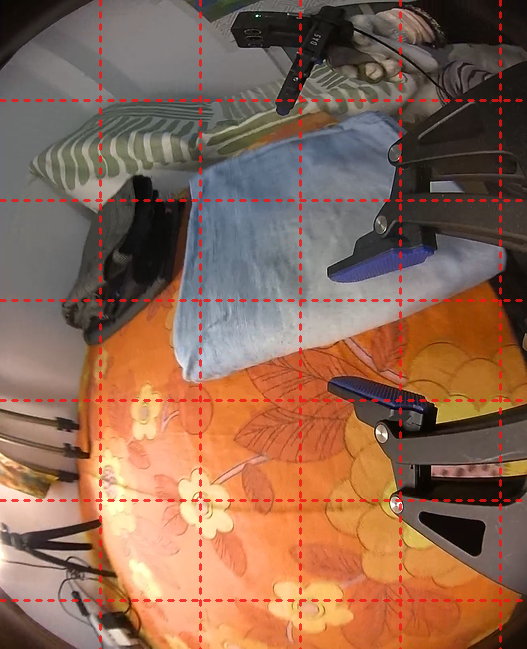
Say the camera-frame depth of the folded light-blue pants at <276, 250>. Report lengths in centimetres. Approximately 16.8 centimetres.
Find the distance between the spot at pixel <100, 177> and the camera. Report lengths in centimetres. Approximately 40.0 centimetres.
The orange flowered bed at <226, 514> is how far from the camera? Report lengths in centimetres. Approximately 14.8 centimetres.
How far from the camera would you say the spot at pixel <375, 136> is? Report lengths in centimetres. Approximately 16.4 centimetres.
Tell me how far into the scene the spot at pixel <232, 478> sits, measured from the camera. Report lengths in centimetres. Approximately 16.0 centimetres.
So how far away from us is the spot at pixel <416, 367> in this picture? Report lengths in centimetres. Approximately 12.8 centimetres.
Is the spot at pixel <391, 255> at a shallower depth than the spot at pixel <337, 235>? Yep.
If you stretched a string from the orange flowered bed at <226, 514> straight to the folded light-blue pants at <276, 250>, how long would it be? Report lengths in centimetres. Approximately 20.0 centimetres.
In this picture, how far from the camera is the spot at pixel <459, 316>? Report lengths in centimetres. Approximately 12.2 centimetres.
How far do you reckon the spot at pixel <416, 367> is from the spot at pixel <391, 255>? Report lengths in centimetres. Approximately 8.7 centimetres.
